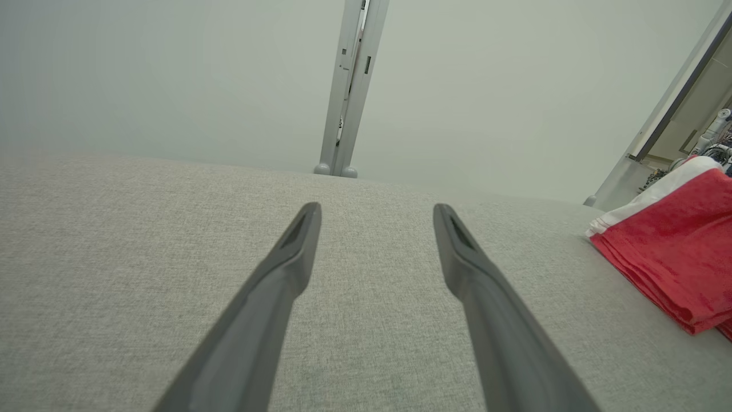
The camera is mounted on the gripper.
Q: What's the camera depth reading for the surface at column 612, row 150?
A: approximately 0.909 m
Q: Of the two, the surface at column 361, row 258 and the surface at column 369, row 46, which is closest to the camera?
A: the surface at column 361, row 258
Q: The surface at column 136, row 328 or the surface at column 62, row 36, farther from camera?
A: the surface at column 62, row 36
Q: Can you see whether the surface at column 169, row 302 or the surface at column 264, row 362 is farther from the camera?
A: the surface at column 169, row 302
Q: Kindly provide the distance between the surface at column 169, row 302 and the surface at column 264, row 362.
A: approximately 0.150 m
